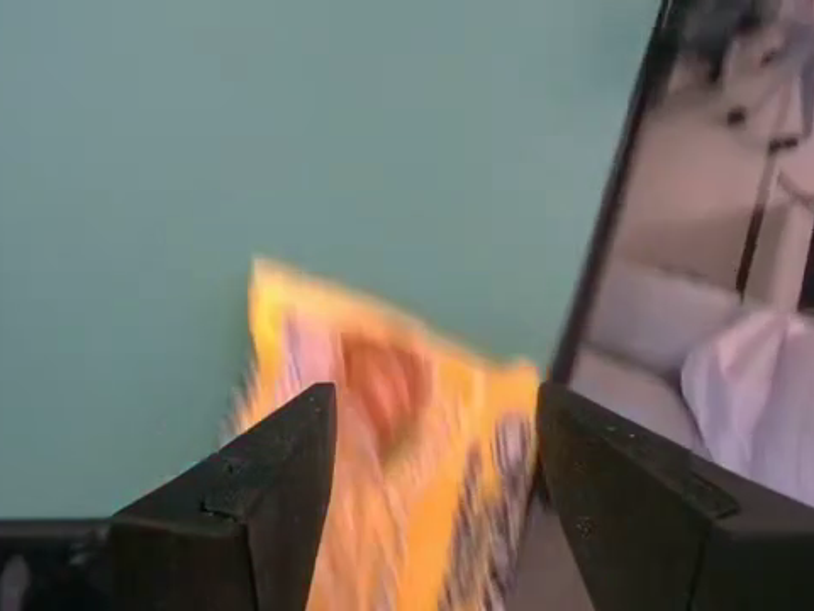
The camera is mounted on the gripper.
What forward advance puts the fingertips level with the packet at (384, 423)? Use a full sentence.
The along-axis distance from the fingertips to the packet at (384, 423) works out to 56 mm.
What is the vertical displacement of the packet at (384, 423) from the gripper axis in the gripper frame? Use a full sentence.
In the gripper's frame, the packet at (384, 423)'s up/down displacement from the approach line is 38 mm down.
Which way is the packet at (384, 423) from the fingertips, left or right, and how far? Use a full sentence.
The left/right gap between the gripper fingers and the packet at (384, 423) measures 12 mm to the left.
